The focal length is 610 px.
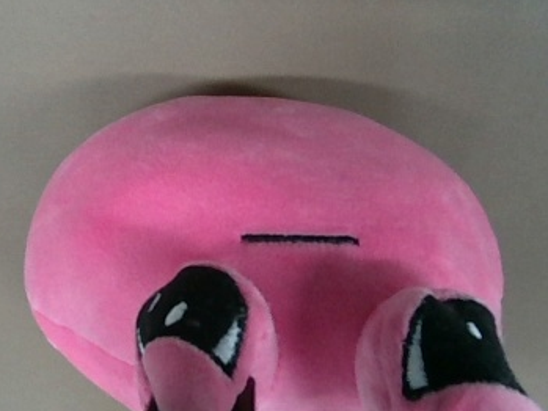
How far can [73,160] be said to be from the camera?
0.215 metres

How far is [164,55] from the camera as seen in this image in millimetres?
272

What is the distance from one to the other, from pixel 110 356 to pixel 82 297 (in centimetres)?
2.2

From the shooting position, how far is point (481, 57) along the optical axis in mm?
285

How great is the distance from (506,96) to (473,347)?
17.6 centimetres

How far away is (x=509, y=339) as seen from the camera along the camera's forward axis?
0.363 m

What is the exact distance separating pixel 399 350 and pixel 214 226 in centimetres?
6.9

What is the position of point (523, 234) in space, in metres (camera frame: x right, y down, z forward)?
(0.133, 0.015, 0.330)

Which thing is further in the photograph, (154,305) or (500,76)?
(500,76)

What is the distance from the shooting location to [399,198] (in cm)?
19.9

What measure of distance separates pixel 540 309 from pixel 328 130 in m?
0.207

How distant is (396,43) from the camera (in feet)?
0.914

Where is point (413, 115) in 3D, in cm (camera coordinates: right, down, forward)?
(6.7, -4.3, 29.5)

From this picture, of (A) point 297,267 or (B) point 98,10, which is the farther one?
(B) point 98,10

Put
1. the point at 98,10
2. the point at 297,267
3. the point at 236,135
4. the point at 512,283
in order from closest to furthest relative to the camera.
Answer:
the point at 297,267
the point at 236,135
the point at 98,10
the point at 512,283

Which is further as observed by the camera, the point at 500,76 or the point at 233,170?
the point at 500,76

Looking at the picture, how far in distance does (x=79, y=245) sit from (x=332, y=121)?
4.00 inches

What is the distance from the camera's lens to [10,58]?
26.7 centimetres

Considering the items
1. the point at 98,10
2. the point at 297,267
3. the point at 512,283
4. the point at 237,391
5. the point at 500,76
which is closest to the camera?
the point at 237,391

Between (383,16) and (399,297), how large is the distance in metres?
0.150

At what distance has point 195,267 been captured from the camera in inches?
6.56

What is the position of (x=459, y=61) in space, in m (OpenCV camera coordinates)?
(0.085, -0.066, 0.285)

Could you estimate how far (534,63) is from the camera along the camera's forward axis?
288mm
